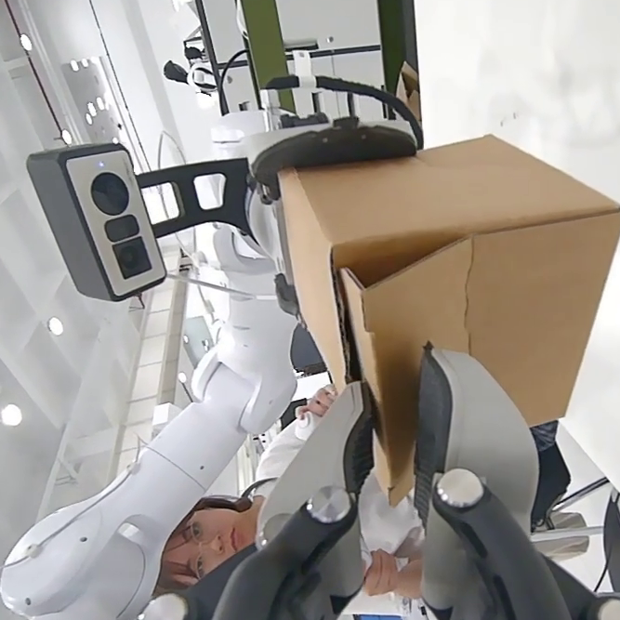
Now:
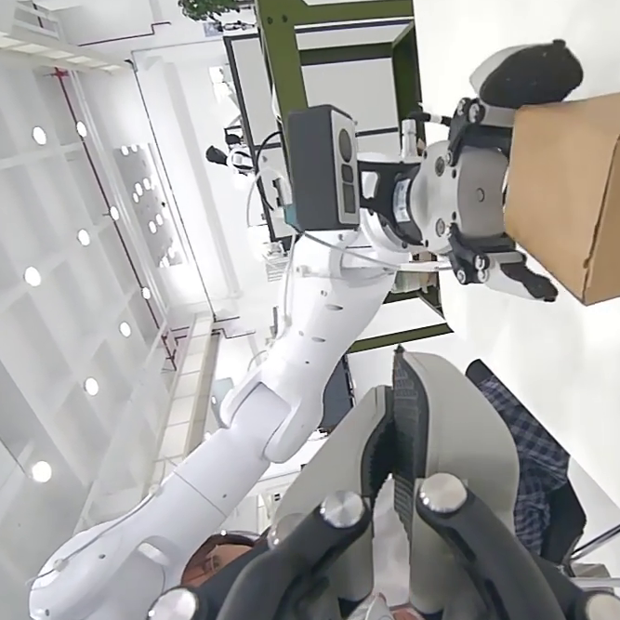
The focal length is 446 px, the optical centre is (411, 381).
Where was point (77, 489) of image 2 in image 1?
[50, 431]
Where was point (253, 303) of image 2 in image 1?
hidden
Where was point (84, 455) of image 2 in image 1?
[54, 397]
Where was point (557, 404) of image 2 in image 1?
hidden
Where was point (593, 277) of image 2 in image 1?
moved
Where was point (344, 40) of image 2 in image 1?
out of view
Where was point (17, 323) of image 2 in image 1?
out of view
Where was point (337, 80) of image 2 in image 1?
out of view
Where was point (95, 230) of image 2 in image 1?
hidden
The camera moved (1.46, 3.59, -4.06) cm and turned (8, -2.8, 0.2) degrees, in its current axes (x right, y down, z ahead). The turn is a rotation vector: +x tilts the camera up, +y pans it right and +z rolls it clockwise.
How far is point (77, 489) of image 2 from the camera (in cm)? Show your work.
Match in image 1: (50, 431)
Lens distortion: too large to triangulate
Depth: about 437.6 cm
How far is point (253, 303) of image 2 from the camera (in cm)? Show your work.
Match in image 1: hidden, so can't triangulate
Depth: about 629.9 cm
